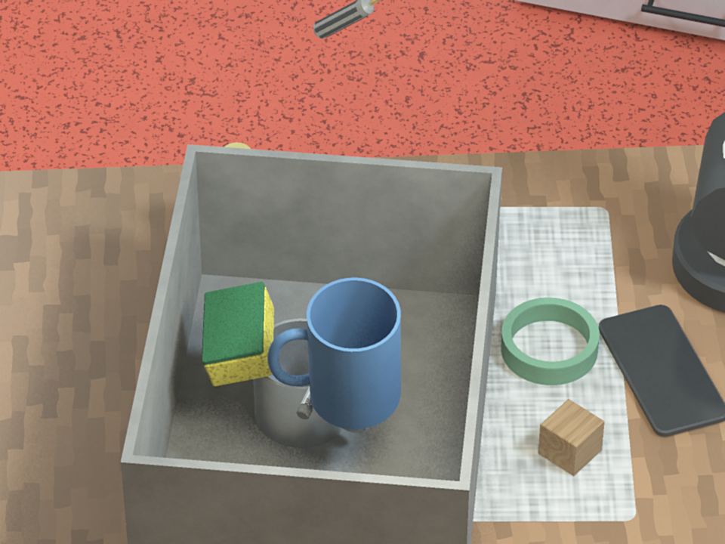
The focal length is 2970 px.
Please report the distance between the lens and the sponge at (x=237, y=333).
Maybe 2.7 m.

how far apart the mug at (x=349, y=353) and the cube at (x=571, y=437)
Straight line: 0.3 m.

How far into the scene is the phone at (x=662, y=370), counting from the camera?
The phone at (x=662, y=370) sits about 2.8 m away.

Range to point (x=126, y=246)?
Its depth is about 3.0 m.

